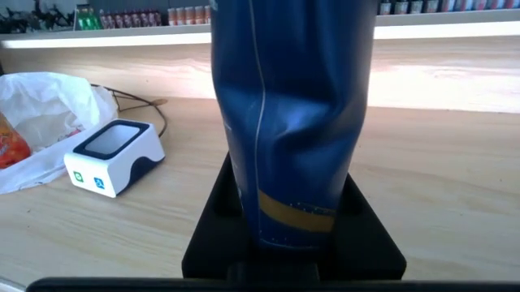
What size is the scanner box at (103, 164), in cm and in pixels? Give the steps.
Actual span ≈ 14.3 cm
Edge pixels: (76, 185), (154, 129)
Apparent span = √((154 - 76)² + (185 - 129)²) = 96 px
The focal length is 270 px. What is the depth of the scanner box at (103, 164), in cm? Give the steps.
Depth = focal length · actual span / apparent span = 270 · 14.3 / 96 = 40.2 cm
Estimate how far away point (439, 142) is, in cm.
43.4
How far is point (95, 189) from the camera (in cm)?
39.2
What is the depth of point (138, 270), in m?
0.291
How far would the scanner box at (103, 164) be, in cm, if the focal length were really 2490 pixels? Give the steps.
Depth = focal length · actual span / apparent span = 2490 · 14.3 / 96 = 370.9 cm
